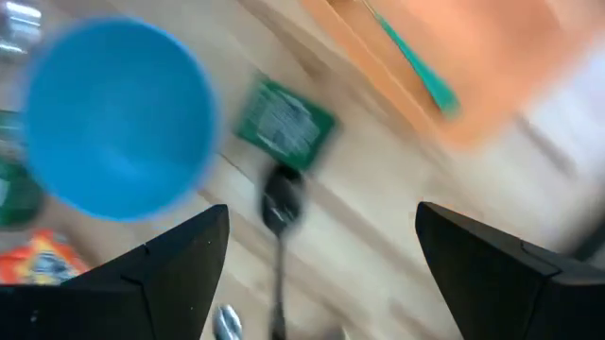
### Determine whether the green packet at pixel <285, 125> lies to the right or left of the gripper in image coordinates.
left

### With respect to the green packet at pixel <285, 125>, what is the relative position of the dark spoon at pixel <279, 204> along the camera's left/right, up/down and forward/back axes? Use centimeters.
left by 0.7 cm; down by 7.2 cm; forward by 2.6 cm

